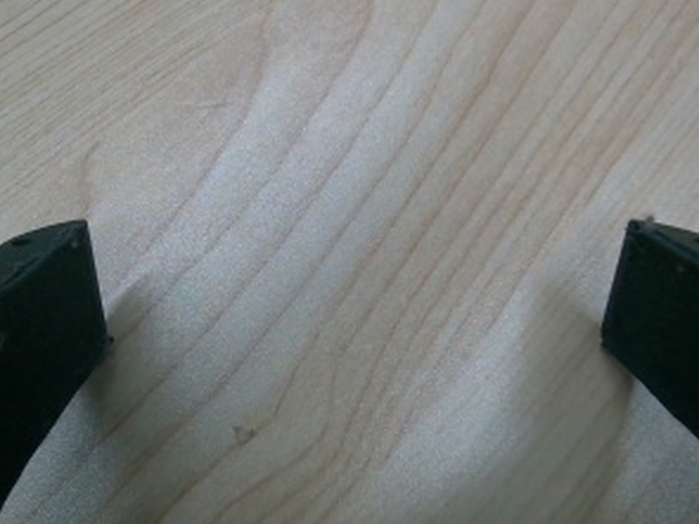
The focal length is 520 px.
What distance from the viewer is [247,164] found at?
0.11 metres

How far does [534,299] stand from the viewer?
0.10 metres

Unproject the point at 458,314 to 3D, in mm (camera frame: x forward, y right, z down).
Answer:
(100, 21, 10)

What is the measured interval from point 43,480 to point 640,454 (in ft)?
0.34

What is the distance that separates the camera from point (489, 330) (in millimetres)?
100

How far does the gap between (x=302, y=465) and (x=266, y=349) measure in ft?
0.07

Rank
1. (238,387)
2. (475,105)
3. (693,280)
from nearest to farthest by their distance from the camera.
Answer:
(693,280) < (238,387) < (475,105)

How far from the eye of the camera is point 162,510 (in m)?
0.09

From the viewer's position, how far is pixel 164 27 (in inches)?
4.83

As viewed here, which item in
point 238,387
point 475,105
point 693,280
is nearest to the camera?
point 693,280

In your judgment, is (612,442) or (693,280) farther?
(612,442)

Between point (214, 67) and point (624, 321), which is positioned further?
point (214, 67)

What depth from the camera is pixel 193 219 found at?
0.343ft

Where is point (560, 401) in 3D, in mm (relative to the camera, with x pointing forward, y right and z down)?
(96, 38, 25)

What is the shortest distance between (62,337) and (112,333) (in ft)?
0.08

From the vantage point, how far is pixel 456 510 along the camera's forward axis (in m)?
0.09

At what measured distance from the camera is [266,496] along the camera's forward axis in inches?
3.43

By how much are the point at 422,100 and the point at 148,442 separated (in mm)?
91

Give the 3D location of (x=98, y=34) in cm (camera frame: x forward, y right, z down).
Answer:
(12.1, -6.2, -5.6)

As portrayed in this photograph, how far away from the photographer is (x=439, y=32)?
0.415 ft

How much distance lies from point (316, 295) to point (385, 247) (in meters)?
0.02

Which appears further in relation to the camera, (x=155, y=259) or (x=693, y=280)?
(x=155, y=259)

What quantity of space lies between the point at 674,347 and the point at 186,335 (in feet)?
0.26
